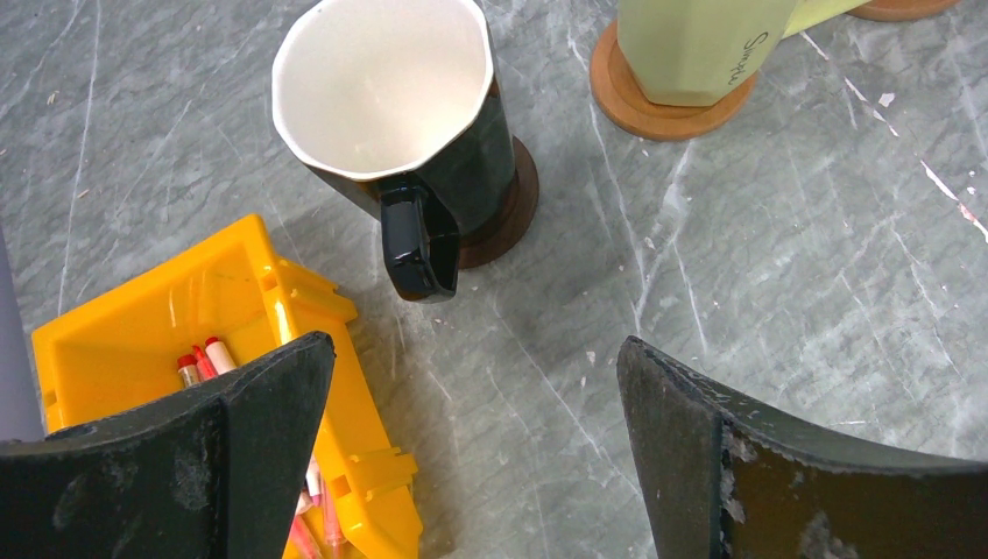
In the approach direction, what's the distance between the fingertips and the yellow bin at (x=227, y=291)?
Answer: about 73 millimeters
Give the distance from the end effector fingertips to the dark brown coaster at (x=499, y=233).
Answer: about 130 millimeters
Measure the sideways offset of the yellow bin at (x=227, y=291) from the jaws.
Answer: 127 millimeters to the left
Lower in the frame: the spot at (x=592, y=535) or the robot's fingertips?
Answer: the spot at (x=592, y=535)
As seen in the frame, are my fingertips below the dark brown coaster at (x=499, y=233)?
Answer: yes
